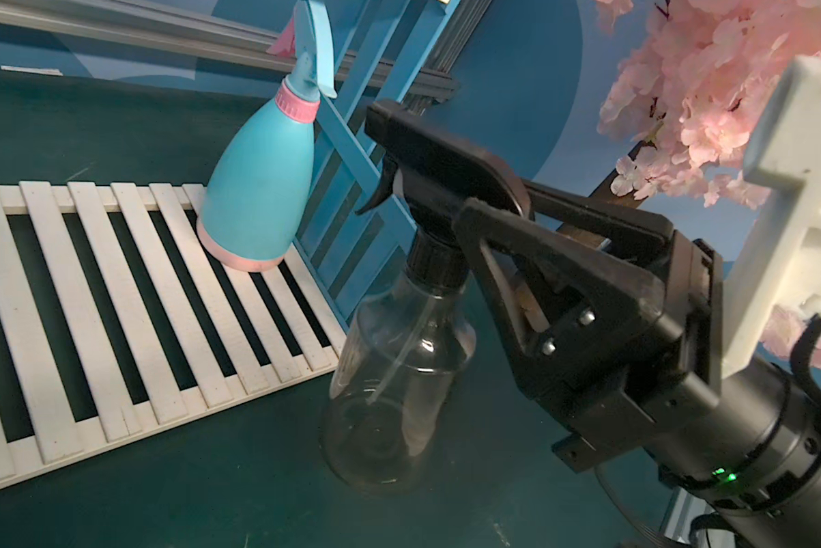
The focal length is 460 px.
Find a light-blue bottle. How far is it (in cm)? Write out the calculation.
Position in the image: (257, 197)
Edges: (225, 265), (332, 40)
Size in pixels = sqrt((332 - 225)^2 + (265 - 40)^2) = 249 px
Physical size: about 19.0 cm
Depth = focal length * physical size / size in pixels = 460 * 19.0 / 249 = 35.1 cm
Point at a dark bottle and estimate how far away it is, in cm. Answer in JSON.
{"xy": [398, 388], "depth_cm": 25.4}
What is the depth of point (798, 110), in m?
0.128
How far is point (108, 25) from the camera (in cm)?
40.8
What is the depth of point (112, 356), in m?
0.306
